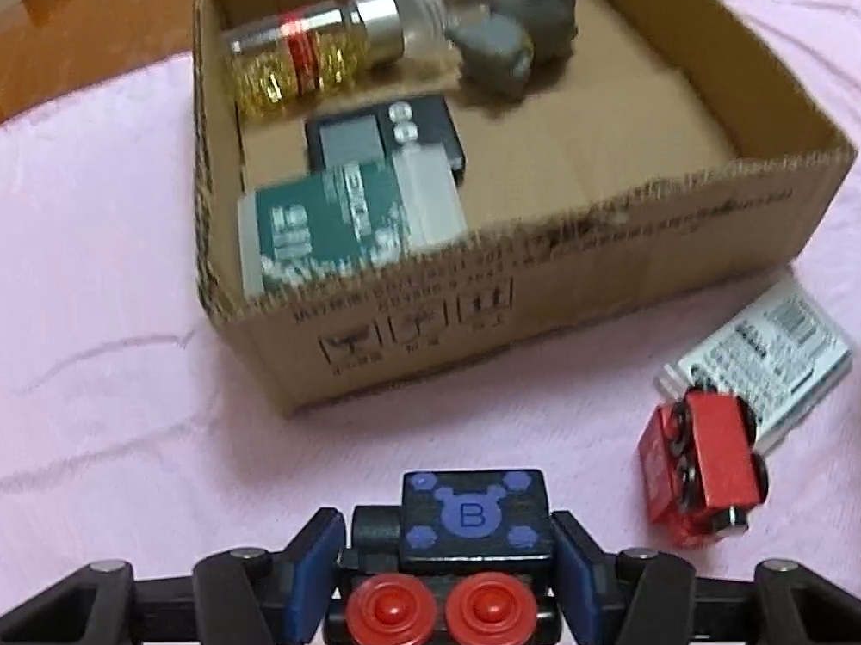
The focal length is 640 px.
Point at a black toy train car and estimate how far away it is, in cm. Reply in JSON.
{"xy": [455, 560], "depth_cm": 13.0}
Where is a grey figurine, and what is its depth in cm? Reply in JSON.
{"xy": [519, 35], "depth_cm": 28.1}
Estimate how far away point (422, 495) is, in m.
0.143
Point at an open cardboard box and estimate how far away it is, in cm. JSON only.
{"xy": [541, 328], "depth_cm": 25.2}
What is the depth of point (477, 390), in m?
0.254
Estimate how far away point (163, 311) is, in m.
0.275
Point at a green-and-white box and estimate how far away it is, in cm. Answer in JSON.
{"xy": [351, 224], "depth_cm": 22.3}
